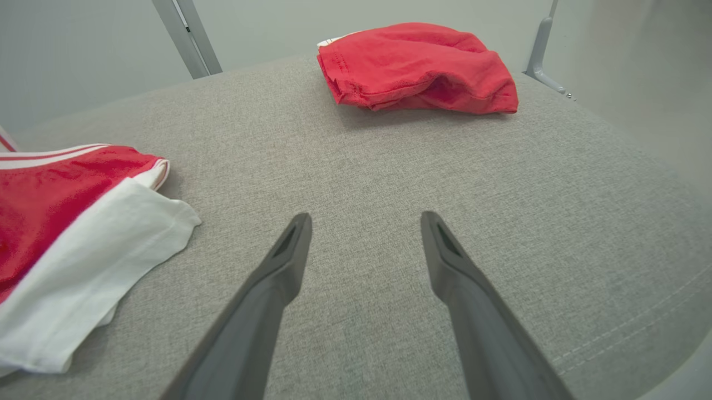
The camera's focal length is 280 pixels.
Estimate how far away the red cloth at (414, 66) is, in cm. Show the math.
Physical size ≈ 16.2 cm
Edges: (319, 63), (508, 70)
Size in pixels = √((508 − 319)² + (70 − 63)²) = 189 px
Distance = focal length × physical size ÷ size in pixels = 280 × 16.2 ÷ 189 = 24.0 cm
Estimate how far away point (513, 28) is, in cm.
81.0
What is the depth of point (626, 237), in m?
0.162
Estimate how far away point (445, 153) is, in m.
0.211
